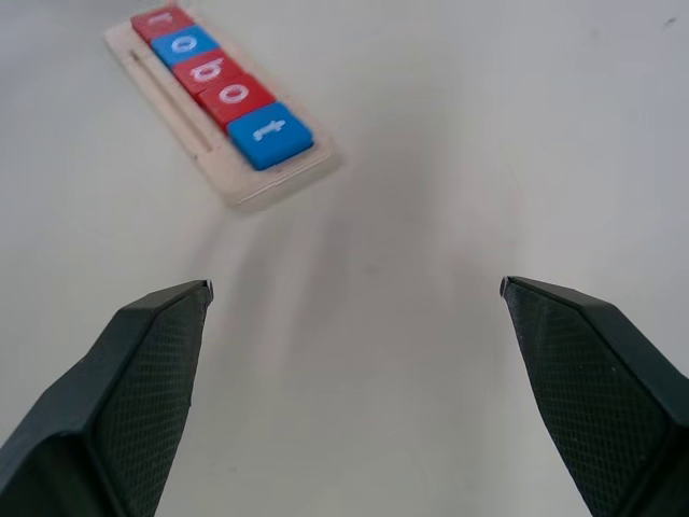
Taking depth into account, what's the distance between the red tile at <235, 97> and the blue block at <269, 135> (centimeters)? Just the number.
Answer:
3.3
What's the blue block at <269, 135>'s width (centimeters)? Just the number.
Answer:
3.0
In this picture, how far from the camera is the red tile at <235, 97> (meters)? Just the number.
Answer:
0.209
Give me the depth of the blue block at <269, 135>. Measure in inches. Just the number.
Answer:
7.7
